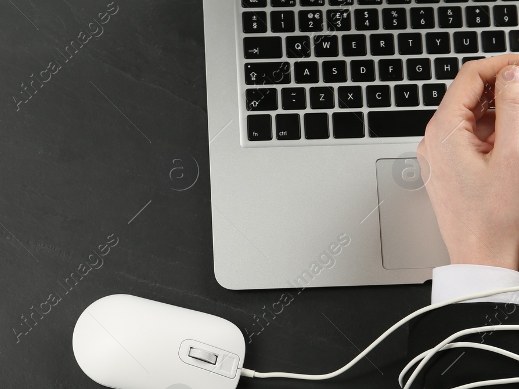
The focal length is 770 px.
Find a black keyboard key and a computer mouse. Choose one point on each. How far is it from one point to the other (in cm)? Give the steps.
Black keyboard key: pixel (399, 123), depth ≈ 52.5 cm
Computer mouse: pixel (160, 351), depth ≈ 49.5 cm
Difference in the image plane ≈ 22.0 cm
Depth difference = 52.5 - 49.5 = 3.0 cm
Straight-line distance = √(difference in the image plane² + depth difference²) = √(22.0² + 3.0²) = 22.2 cm
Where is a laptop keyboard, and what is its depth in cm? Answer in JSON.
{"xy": [428, 50], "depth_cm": 53.1}
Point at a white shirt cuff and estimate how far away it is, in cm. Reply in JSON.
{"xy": [476, 283], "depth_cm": 49.2}
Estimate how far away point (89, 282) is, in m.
0.533
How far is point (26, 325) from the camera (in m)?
0.528
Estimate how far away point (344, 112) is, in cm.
52.4
